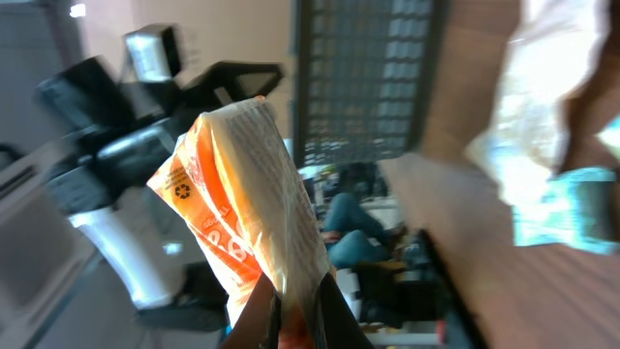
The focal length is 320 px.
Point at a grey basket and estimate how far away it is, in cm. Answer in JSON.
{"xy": [366, 39], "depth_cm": 54.4}
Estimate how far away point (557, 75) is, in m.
0.273
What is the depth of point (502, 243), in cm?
39.8
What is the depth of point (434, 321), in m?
0.515
